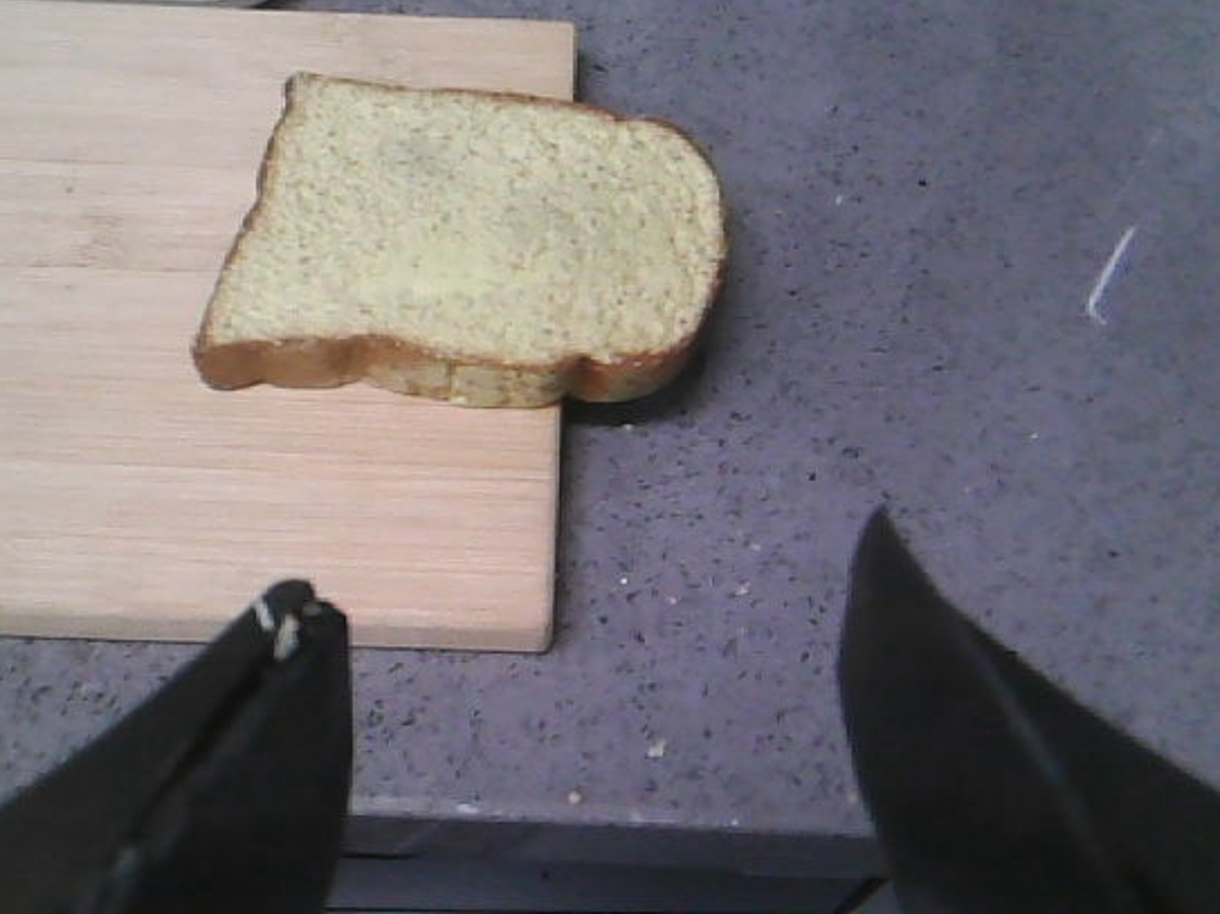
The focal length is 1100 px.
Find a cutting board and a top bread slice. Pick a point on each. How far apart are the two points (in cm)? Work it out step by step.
Cutting board: pixel (57, 151), depth ≈ 36.5 cm
Top bread slice: pixel (461, 245), depth ≈ 32.2 cm
Gap in the image plane ≈ 14.1 cm
Depth gap = 36.5 − 32.2 = 4.3 cm
Total distance = √(gap in the image plane² + depth gap²) = √(14.1² + 4.3²) = 14.7 cm
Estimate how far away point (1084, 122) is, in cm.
41.0
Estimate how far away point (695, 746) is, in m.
0.268
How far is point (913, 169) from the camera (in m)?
0.393
